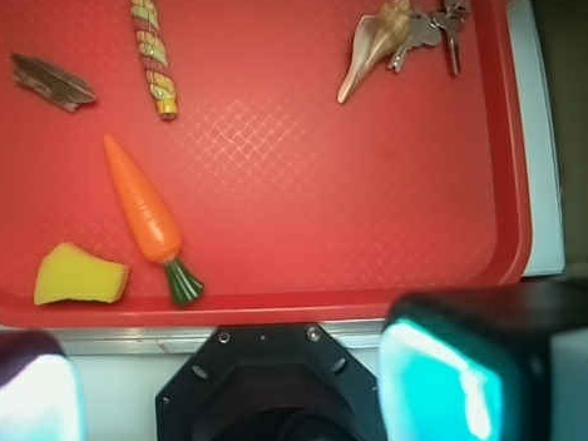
straight-line distance point [186, 62] to point [72, 287] (cm):
17.1
viewer distance to point [186, 62] (cm):
28.1
point [376, 118] distance from viewpoint (cm):
30.0
